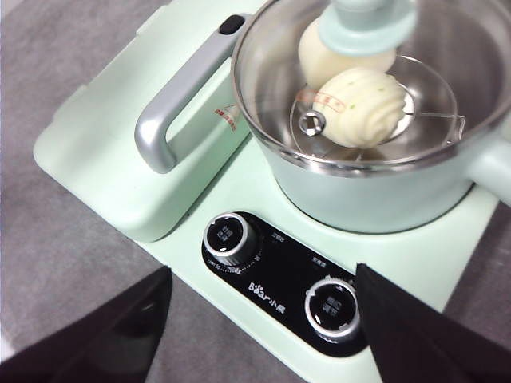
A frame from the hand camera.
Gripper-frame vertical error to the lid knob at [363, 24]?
8.4 centimetres up.
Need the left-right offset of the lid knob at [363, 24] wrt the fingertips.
4.9 centimetres to the right.
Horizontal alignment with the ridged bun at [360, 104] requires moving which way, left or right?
Right.
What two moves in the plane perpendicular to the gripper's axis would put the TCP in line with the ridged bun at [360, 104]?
5.8 centimetres to the right, 4.2 centimetres up.
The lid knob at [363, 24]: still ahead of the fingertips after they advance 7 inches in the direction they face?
No.
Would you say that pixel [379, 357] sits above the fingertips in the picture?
No.
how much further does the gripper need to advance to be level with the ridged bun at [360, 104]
11.6 centimetres.
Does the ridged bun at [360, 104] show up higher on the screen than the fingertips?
Yes.
